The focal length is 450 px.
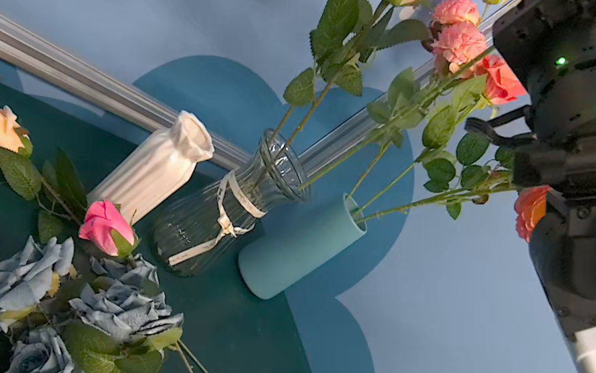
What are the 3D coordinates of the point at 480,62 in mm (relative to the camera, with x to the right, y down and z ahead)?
(237, -145, 685)

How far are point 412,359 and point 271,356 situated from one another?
0.857 feet

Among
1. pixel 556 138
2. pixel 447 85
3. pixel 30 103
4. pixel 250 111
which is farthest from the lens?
pixel 250 111

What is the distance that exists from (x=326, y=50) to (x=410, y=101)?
0.947 feet

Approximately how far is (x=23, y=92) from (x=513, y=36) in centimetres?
48.1

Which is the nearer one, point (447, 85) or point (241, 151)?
point (447, 85)

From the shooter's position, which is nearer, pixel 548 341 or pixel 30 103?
pixel 30 103

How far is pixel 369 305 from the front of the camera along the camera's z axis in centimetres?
83.7

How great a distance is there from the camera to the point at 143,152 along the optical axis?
47.1 centimetres

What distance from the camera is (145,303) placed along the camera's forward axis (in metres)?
0.333

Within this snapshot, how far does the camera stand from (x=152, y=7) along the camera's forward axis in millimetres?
546

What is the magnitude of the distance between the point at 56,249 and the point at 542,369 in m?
0.720

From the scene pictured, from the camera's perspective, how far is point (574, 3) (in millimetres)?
349

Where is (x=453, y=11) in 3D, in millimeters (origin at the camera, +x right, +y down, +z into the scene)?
(203, -209, 700)

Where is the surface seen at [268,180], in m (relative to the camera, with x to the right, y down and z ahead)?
(-0.038, -0.002, 0.551)

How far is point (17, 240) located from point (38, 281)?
0.122m

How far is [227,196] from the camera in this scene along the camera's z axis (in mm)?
555

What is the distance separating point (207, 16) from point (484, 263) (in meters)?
0.557

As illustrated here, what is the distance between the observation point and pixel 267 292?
748mm

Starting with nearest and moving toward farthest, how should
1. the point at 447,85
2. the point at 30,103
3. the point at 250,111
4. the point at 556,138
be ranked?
the point at 556,138 < the point at 30,103 < the point at 447,85 < the point at 250,111

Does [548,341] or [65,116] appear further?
[548,341]

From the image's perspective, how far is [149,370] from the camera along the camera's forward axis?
0.336 metres

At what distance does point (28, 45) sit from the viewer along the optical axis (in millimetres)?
464
